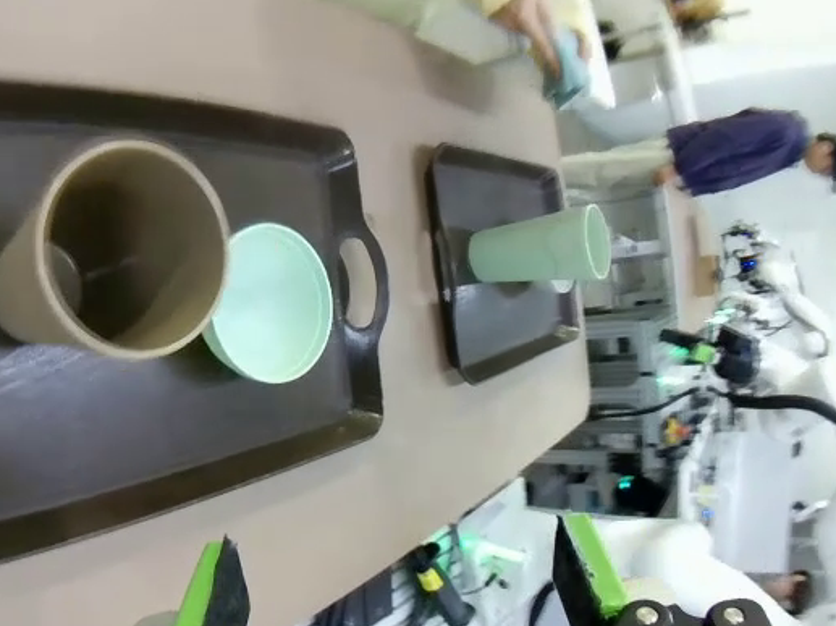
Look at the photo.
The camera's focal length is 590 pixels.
- A person stands opposite the camera, facing it. Is 'reach right from the tan cup at pixel (x=122, y=245)' the right advice for getting the sage green cup at pixel (x=540, y=245)?
(A) no
(B) yes
- A
- Which side, right or left, should the arm veer to deliberately nudge the mint green bowl at pixel (x=274, y=306)?
(A) right
(B) left
- B
- After a quarter turn counterclockwise, is the tan cup at pixel (x=122, y=245) below or above the sage green cup at pixel (x=540, y=245)?
(A) above
(B) below
- B
